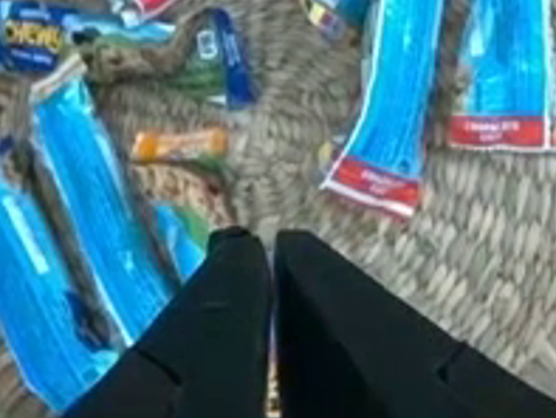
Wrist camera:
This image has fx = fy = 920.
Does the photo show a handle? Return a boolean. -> false
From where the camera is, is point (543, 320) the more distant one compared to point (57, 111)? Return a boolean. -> false
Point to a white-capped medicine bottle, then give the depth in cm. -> no white-capped medicine bottle visible
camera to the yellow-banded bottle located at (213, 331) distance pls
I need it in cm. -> not in the image
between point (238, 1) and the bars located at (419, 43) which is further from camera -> point (238, 1)
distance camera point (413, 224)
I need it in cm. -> around 33.1 centimeters
